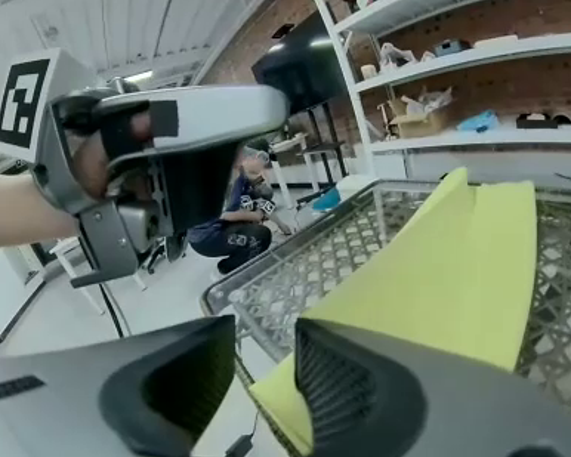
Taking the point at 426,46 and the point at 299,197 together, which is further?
the point at 299,197

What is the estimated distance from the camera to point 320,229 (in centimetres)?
53.4

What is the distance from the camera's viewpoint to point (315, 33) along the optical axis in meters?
1.39

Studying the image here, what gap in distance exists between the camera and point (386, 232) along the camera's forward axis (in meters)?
0.45

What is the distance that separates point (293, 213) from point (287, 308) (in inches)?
83.45

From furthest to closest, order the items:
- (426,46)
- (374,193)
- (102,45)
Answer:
(102,45), (426,46), (374,193)

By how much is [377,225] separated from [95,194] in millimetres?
494

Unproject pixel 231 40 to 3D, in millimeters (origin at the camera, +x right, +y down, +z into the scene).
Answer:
(-762, -2802, 2617)

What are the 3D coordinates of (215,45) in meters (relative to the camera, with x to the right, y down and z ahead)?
(-1.151, -3.124, 2.974)

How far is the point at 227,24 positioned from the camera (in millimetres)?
2465

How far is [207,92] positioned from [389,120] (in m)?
1.58

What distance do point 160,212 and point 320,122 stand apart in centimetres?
252.0

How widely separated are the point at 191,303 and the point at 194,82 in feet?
14.23

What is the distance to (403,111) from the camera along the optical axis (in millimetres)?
1263

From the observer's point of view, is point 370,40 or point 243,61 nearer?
point 370,40

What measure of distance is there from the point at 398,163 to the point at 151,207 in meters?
2.19

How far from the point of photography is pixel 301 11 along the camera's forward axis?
5.599 ft

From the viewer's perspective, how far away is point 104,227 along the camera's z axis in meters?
0.11

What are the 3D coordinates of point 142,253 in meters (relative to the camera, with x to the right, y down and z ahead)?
(-0.098, 0.019, 0.137)

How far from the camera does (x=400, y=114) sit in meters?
1.26

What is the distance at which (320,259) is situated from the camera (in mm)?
441

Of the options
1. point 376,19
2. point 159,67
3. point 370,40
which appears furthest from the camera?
point 159,67

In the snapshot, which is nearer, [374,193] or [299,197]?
[374,193]
